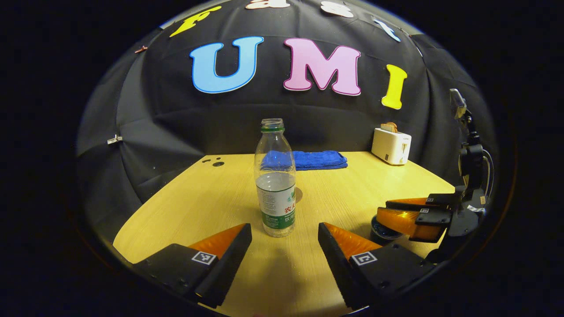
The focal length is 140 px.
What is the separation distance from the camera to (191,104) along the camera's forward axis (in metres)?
0.494

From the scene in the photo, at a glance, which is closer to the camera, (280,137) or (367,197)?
(280,137)

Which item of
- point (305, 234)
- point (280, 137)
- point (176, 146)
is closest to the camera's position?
point (280, 137)

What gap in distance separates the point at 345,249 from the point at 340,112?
0.613m

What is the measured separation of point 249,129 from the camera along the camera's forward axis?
1.937 feet

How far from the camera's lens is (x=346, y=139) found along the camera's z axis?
63.0 cm

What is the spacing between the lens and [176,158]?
593 millimetres

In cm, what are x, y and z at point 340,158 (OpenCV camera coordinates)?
(23.7, -0.9, 53.4)

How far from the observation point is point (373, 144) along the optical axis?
0.640 meters

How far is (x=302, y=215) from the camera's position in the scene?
0.294 meters

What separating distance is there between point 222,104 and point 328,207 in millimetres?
578

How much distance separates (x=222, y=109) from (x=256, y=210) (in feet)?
1.575

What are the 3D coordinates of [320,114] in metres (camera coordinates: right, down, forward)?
(0.168, -0.227, 0.562)

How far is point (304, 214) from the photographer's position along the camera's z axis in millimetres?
295

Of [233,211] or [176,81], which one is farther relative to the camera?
[176,81]

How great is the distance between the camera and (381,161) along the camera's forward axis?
1.840 feet

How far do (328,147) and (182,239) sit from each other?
26.63 inches
